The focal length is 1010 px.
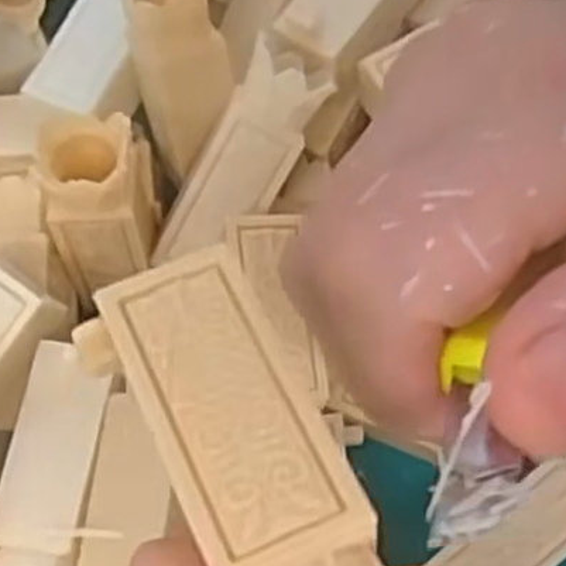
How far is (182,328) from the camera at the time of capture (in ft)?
0.44

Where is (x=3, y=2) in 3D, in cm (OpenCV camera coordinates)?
(-7.6, -7.7, 29.1)

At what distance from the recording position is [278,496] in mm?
117

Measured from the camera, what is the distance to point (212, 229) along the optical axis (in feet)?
0.85

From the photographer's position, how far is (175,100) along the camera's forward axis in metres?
0.26

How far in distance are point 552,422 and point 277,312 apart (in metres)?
0.12

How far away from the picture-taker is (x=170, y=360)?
0.13m

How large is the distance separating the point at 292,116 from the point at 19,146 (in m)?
0.08

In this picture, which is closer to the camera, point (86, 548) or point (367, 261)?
point (367, 261)

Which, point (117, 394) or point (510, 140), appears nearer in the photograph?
point (510, 140)

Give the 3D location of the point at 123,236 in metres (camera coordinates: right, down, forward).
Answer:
(-0.038, -0.011, 0.245)

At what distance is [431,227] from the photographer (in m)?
0.13

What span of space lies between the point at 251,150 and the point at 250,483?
144mm

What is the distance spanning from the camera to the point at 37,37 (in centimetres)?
29.3

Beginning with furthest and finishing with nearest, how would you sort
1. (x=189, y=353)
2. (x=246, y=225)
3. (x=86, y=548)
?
(x=246, y=225) > (x=86, y=548) > (x=189, y=353)

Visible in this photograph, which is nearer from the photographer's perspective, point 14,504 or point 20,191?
point 14,504

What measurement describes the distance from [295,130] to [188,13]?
0.04 m

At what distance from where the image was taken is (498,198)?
5.18 inches

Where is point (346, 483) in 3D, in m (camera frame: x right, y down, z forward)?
(0.007, 0.024, 0.118)

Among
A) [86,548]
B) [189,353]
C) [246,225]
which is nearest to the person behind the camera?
[189,353]

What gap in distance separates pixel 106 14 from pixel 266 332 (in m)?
0.16

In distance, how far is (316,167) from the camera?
0.27m
